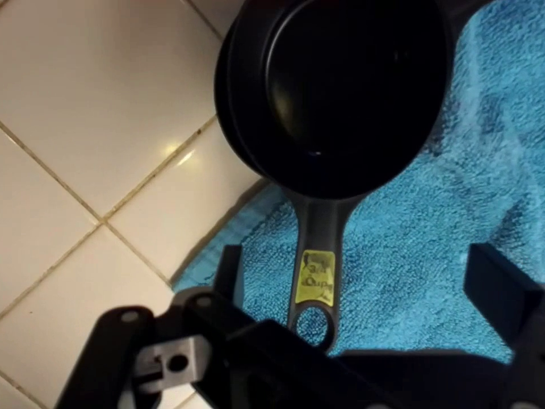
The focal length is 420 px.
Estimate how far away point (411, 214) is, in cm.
23.0
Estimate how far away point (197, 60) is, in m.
0.206
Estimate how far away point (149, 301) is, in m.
0.239
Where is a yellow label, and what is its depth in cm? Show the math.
Pixel: (316, 277)
Edges: (314, 301), (319, 250)
Apparent span = sqrt((319 - 314)^2 + (301 - 250)^2) = 51 px
Physical span: about 2.4 cm
Distance from the camera = focal length * physical span / apparent span = 420 * 2.4 / 51 = 19.8 cm
